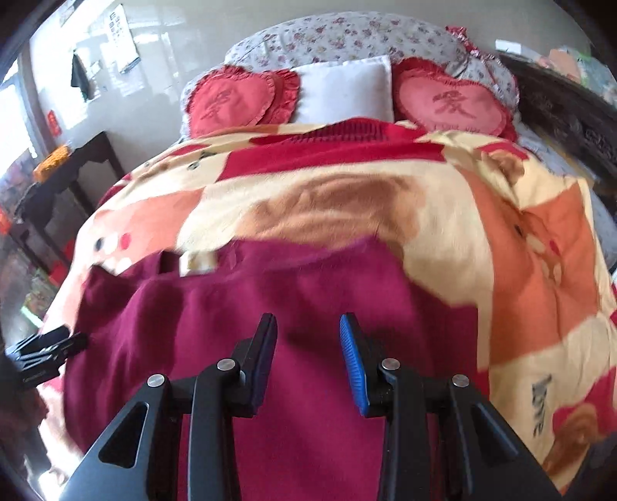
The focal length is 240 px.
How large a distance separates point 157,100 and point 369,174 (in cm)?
141.2

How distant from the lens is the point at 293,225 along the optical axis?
0.20 metres

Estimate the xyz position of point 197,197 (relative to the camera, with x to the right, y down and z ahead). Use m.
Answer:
(-0.144, -0.078, 0.274)

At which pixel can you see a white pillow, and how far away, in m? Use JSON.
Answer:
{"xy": [347, 89], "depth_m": 0.524}

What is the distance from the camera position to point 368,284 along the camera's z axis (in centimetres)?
14.1

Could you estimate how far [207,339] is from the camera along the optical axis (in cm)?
15.7

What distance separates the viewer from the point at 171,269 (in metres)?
0.22

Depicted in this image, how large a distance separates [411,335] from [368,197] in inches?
5.22

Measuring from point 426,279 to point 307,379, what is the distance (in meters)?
0.11

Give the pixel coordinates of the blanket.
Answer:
(521, 251)

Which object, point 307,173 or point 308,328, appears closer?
point 308,328

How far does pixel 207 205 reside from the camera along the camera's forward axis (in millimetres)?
256

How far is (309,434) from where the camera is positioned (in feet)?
0.36

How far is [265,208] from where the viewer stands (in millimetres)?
221

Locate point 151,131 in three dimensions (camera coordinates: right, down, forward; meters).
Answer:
(-0.982, -0.794, 1.074)

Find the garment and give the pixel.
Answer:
[270, 308]

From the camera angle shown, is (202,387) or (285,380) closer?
(202,387)

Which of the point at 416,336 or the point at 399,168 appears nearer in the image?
the point at 416,336

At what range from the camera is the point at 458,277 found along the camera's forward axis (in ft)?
0.54

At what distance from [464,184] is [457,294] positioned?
0.419 ft
